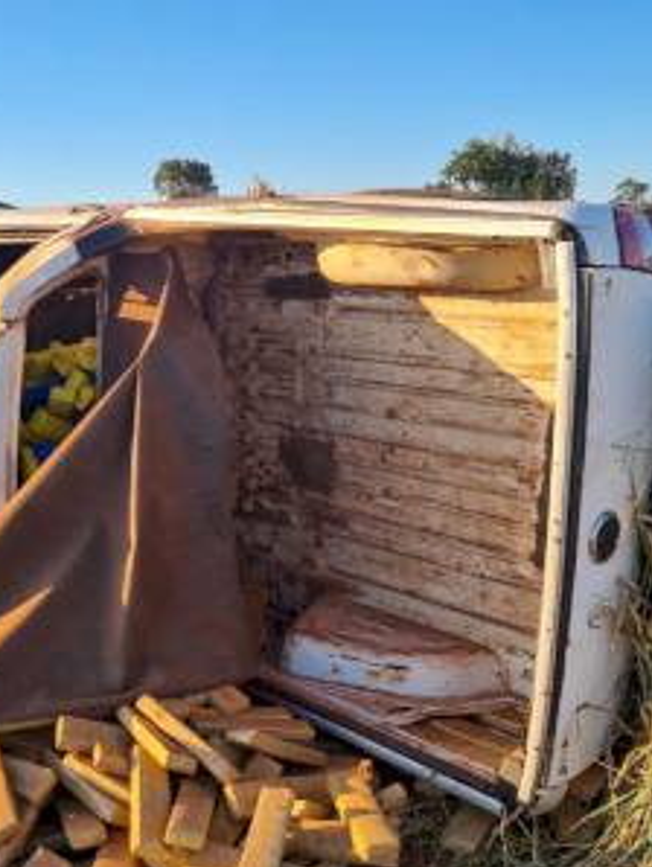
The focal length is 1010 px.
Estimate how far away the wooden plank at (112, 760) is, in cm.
305.2
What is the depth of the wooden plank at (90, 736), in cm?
314.0
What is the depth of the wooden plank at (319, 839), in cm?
283.6
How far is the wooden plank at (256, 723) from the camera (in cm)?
328.7
